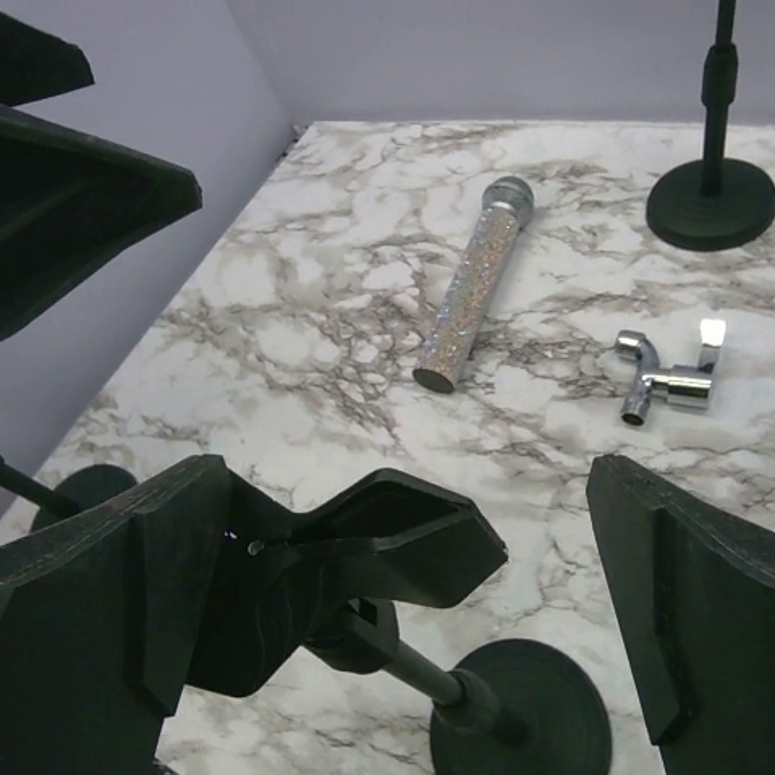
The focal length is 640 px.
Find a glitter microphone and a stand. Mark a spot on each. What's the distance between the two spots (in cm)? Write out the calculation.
Glitter microphone: pixel (507, 204), depth ≈ 60.2 cm
Stand: pixel (712, 204), depth ≈ 55.6 cm
Offset across the image ≈ 17.6 cm
Depth offset = 60.2 - 55.6 = 4.6 cm
Distance = √(offset across the image² + depth offset²) = √(17.6² + 4.6²) = 18.2 cm
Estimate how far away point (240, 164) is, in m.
0.849
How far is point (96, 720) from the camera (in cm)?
9.1
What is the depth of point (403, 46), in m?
0.732
